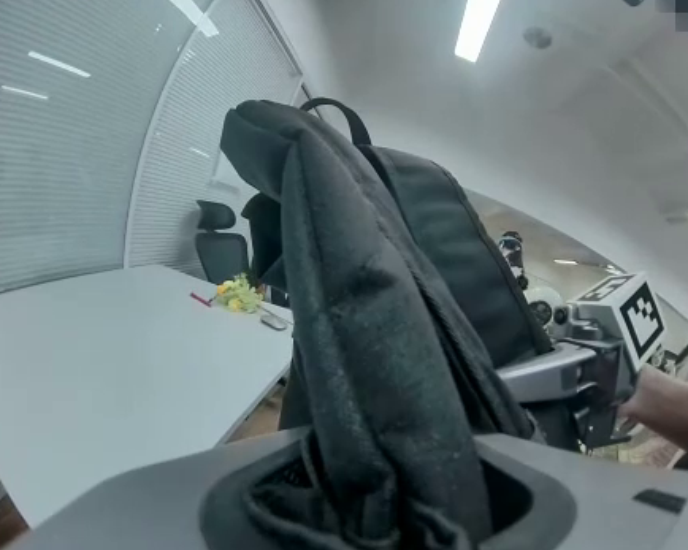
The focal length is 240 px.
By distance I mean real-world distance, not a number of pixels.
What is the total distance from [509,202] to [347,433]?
10.838 feet

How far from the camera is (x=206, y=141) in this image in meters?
1.285

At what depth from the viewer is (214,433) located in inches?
13.66

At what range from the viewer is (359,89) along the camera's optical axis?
8.994 feet

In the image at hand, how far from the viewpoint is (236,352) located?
62.4 centimetres

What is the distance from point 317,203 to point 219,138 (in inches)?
66.79

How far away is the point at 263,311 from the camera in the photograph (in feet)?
3.071

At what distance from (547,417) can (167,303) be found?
1.048m

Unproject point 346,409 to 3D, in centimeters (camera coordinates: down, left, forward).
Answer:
(4.7, 0.0, 7.6)

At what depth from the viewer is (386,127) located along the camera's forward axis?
8.990ft

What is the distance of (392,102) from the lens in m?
2.676

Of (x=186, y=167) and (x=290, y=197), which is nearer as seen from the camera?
(x=290, y=197)

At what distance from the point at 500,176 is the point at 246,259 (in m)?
2.902

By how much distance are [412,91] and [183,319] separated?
131.78 inches

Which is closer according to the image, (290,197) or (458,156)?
(290,197)

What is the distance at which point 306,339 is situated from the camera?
87 millimetres

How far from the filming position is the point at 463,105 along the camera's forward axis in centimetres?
246.6

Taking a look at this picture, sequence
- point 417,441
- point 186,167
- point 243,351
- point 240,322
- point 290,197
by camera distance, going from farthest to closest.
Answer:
point 186,167, point 240,322, point 243,351, point 290,197, point 417,441

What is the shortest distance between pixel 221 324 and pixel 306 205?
2.590 feet

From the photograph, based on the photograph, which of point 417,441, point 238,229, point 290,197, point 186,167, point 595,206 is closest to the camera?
point 417,441

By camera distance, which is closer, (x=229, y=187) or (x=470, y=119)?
(x=229, y=187)

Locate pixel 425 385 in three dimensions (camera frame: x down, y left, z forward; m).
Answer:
(0.039, -0.028, 0.075)

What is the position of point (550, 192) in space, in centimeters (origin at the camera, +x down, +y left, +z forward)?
(-116.5, -255.9, 234.1)
